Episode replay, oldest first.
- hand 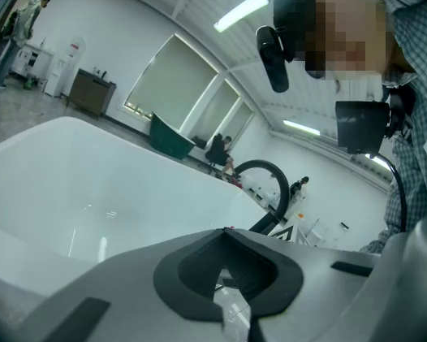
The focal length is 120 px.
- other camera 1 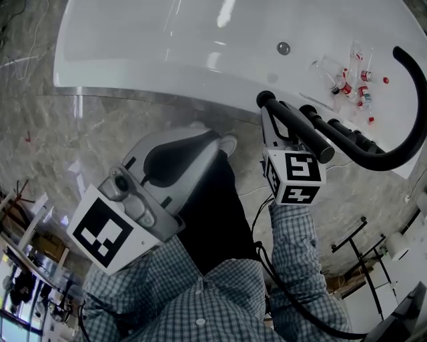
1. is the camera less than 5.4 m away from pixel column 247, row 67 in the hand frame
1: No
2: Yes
2
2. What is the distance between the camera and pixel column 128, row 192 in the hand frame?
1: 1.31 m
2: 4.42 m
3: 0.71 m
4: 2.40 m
3
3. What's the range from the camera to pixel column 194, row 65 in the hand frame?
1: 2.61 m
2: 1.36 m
1
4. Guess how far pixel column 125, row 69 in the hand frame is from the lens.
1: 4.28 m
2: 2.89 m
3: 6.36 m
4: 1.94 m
4
